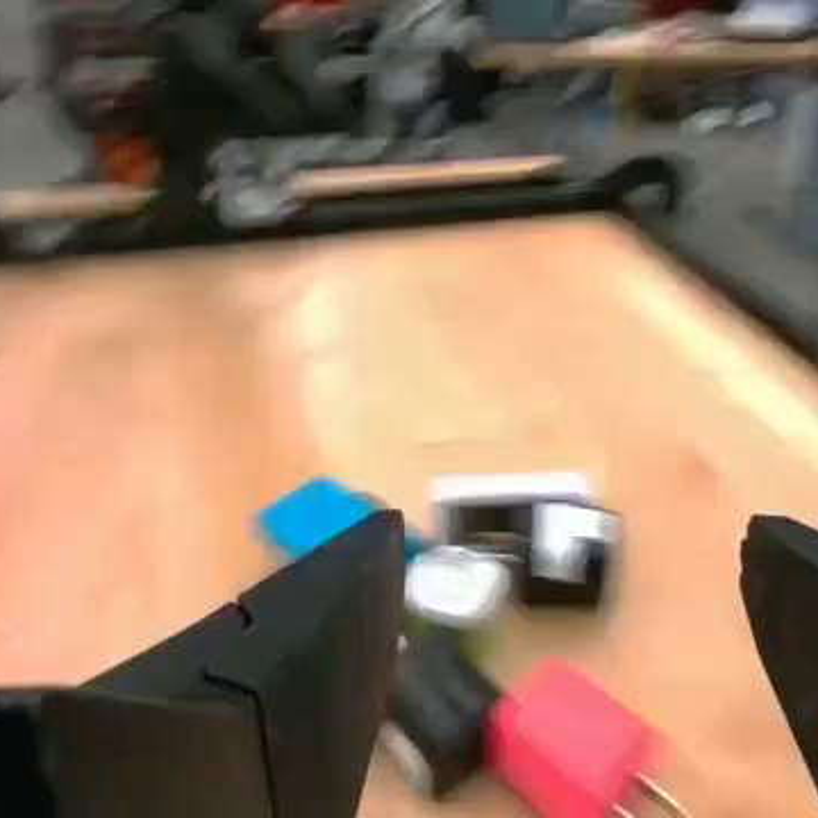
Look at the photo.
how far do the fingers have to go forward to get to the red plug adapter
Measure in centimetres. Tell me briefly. Something like 6.7 centimetres.
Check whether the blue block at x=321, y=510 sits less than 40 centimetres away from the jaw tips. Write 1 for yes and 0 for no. 1
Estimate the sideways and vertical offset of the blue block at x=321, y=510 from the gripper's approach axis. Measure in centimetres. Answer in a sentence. Go 8.2 centimetres to the left and 8.3 centimetres down.
